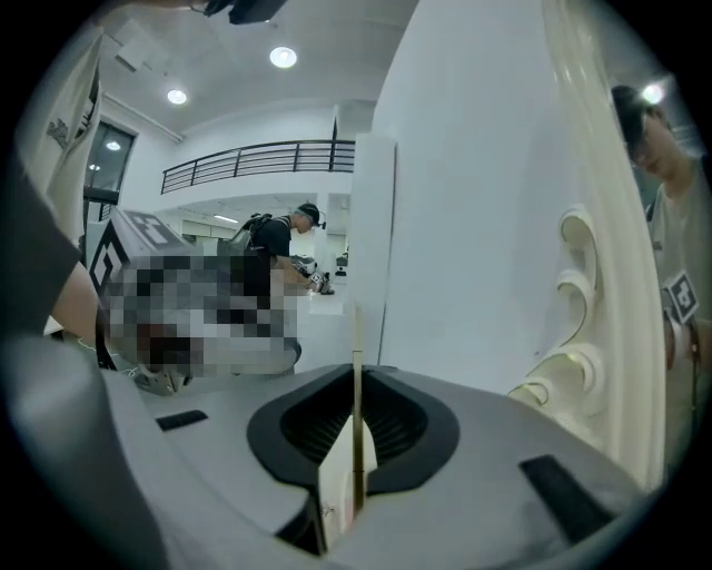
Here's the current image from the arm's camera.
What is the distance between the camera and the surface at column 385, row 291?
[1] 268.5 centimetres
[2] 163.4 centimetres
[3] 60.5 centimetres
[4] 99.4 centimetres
[4] 99.4 centimetres

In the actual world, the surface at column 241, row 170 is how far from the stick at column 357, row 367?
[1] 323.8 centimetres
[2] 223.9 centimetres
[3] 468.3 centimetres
[3] 468.3 centimetres

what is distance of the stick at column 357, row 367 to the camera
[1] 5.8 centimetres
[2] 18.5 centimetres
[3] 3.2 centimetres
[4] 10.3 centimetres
[4] 10.3 centimetres

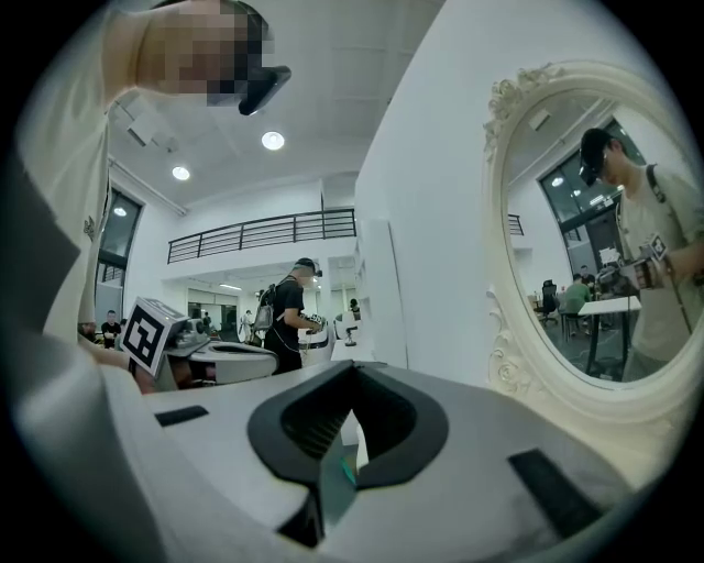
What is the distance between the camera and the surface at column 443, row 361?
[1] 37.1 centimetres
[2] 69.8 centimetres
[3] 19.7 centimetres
[2] 69.8 centimetres

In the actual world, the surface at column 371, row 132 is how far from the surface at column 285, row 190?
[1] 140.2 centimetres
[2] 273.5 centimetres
[2] 273.5 centimetres

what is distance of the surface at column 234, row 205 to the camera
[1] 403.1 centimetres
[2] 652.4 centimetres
[1] 403.1 centimetres

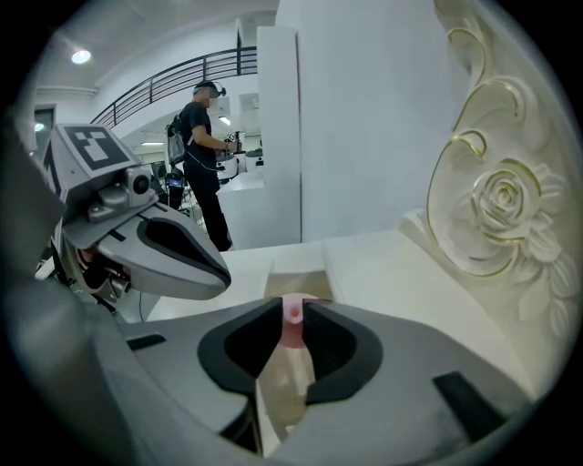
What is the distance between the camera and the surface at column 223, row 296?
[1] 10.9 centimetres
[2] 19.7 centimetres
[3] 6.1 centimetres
[2] 19.7 centimetres

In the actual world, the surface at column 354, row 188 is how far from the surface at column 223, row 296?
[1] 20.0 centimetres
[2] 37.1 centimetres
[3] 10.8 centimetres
[2] 37.1 centimetres

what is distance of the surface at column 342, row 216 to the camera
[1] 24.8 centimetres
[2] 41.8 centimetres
[2] 41.8 centimetres

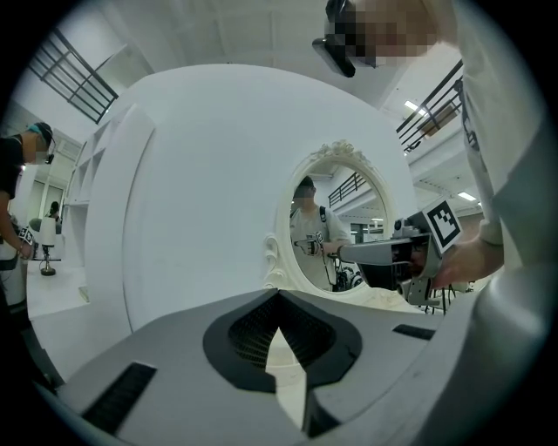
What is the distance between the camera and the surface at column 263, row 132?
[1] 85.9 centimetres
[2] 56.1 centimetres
[2] 56.1 centimetres

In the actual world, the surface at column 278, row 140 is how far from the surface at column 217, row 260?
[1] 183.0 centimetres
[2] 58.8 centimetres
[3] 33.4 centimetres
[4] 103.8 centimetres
[2] 58.8 centimetres

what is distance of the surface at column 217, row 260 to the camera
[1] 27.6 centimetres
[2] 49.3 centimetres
[2] 49.3 centimetres

